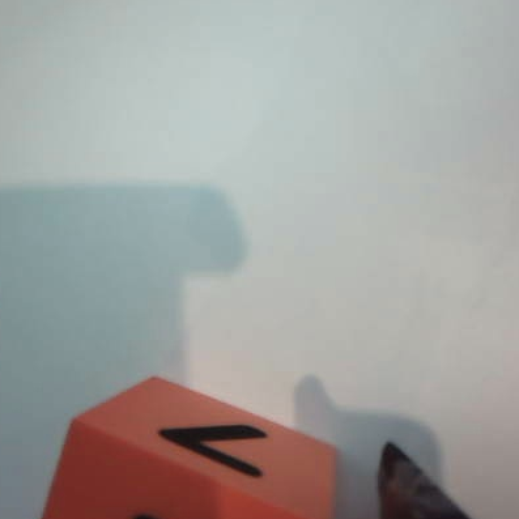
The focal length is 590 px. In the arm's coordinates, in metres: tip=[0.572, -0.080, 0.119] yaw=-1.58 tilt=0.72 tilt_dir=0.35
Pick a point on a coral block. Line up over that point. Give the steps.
Coral block: pixel (190, 467)
Going straight down, the gripper lands at: (174, 445)
Offset right in the picture: about 0.004 m
Offset up in the picture: about -0.003 m
Picture right, in the arm's axes = (cos(yaw), sin(yaw)) = (cos(-1.58), sin(-1.58)) = (-0.009, -1.000)
Picture up, in the arm's axes = (-sin(yaw), cos(yaw)) = (1.000, -0.009)
Move = offset right * picture right + offset up * picture up = 0.004 * (-0.009, -1.000) + (-0.003) * (1.000, -0.009) = (-0.003, -0.004) m
Goal = tip + move = (0.572, -0.080) + (-0.003, -0.004) = (0.569, -0.084) m
Distance to move = sqrt((-0.003)^2 + (-0.004)^2) = 0.005 m
Lined up to begin with (within 0.02 m)? 0.005 < 0.02, so yes
